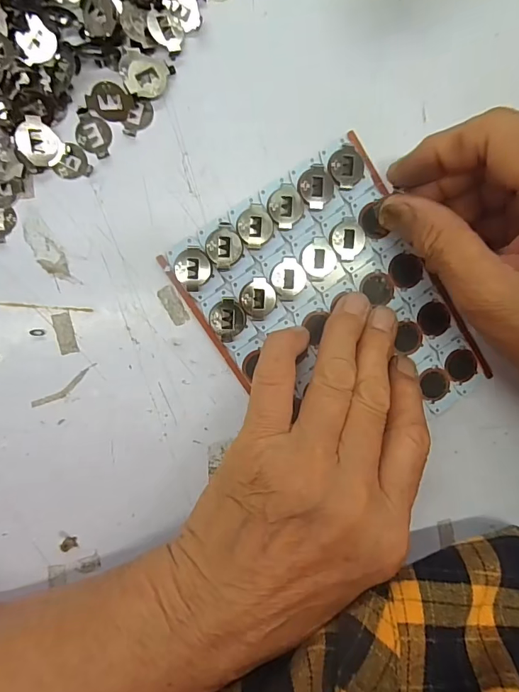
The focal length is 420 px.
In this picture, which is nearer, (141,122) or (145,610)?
(145,610)

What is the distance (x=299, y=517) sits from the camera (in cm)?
15.9

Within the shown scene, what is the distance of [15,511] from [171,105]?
0.707 ft

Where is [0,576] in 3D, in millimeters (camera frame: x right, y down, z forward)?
(-133, 119, 217)

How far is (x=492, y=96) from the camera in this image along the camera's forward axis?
21.8 centimetres

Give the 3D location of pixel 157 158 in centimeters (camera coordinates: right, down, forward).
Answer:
(-4.9, -9.1, 20.4)

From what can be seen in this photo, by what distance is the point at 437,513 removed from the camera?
9.42 inches

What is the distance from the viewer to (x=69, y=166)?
200 millimetres

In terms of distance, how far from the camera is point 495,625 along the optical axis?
189 mm

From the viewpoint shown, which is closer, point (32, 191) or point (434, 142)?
point (434, 142)

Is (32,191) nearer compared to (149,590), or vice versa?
(149,590)

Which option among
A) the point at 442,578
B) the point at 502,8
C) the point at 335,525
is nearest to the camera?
the point at 335,525

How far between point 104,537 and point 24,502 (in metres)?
0.044

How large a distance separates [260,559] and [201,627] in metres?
0.033

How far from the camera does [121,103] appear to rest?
0.645 feet

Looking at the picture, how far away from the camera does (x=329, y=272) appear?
0.215 meters

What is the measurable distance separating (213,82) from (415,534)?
0.856 feet

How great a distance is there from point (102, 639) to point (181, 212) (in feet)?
0.603

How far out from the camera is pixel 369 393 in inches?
7.31

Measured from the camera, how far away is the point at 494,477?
0.242 meters

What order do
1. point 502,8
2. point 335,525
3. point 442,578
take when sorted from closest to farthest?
1. point 335,525
2. point 442,578
3. point 502,8

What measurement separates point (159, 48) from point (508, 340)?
203mm

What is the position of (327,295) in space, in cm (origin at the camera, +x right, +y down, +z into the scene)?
(3.5, -2.6, 21.8)
